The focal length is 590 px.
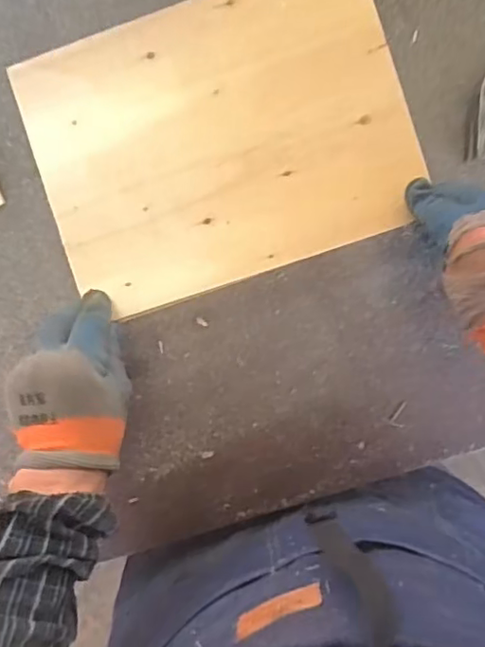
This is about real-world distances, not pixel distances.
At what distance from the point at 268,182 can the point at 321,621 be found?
32.5 centimetres

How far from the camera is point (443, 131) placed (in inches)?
19.85

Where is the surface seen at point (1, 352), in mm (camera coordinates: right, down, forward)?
(-218, 27, 525)

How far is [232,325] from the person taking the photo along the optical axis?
0.523m

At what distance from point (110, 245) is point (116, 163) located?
6.9 cm

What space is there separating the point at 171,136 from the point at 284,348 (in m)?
0.205

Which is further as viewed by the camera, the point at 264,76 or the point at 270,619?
the point at 264,76

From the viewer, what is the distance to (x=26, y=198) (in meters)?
0.514

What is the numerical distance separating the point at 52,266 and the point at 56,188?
70 millimetres

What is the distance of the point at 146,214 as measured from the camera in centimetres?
49.0

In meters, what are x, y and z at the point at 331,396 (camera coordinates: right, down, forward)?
(0.079, 0.065, 0.527)

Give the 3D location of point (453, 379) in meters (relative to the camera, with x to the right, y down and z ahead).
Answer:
(0.187, 0.050, 0.528)

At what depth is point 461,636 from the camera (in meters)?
0.357

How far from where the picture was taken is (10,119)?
50.8 cm

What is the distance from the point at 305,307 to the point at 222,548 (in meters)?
0.231

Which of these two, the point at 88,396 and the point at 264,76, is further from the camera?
the point at 264,76

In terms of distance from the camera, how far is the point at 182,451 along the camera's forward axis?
0.533 m

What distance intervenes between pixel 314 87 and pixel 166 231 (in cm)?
16.8

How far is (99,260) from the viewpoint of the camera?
490mm

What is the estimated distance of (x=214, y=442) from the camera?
1.745 ft

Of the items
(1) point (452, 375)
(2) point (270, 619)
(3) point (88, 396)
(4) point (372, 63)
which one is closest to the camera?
(2) point (270, 619)

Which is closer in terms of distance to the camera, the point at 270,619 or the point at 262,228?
the point at 270,619

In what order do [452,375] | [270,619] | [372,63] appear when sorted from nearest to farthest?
[270,619] → [372,63] → [452,375]
